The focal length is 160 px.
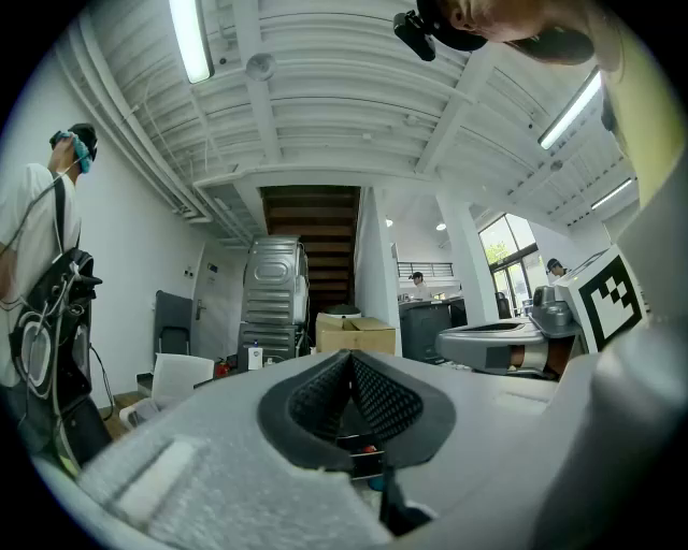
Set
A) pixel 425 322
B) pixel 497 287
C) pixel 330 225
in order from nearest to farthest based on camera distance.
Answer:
pixel 425 322 < pixel 330 225 < pixel 497 287

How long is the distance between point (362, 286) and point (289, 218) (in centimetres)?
138.8

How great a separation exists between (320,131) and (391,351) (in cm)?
203.5

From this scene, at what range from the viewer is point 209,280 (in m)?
2.39

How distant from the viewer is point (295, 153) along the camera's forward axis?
1.50m

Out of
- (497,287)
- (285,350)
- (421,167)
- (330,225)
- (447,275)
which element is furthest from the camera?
(447,275)

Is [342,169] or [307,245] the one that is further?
[307,245]

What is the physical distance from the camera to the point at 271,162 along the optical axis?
4.664 ft

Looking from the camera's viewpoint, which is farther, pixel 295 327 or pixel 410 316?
pixel 410 316

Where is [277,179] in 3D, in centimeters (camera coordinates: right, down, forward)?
(-75.1, -101.1, 155.0)

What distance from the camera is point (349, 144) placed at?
1430 mm

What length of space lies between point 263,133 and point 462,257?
223.6cm

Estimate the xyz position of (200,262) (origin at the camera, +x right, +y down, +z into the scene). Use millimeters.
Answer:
(-2435, -165, 2162)

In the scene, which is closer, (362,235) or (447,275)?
(362,235)

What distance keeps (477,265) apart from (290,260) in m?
1.76

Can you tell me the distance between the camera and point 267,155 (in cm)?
132.9

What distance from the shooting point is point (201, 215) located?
1.81 metres

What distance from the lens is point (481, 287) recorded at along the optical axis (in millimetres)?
1233

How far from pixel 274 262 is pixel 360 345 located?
1.02m

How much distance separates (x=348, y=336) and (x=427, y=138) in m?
2.03

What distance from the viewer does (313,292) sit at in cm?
301.4

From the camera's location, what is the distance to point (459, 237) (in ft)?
4.84

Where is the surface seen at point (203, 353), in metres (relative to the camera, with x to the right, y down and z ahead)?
(-2.422, 1.381, 2.046)
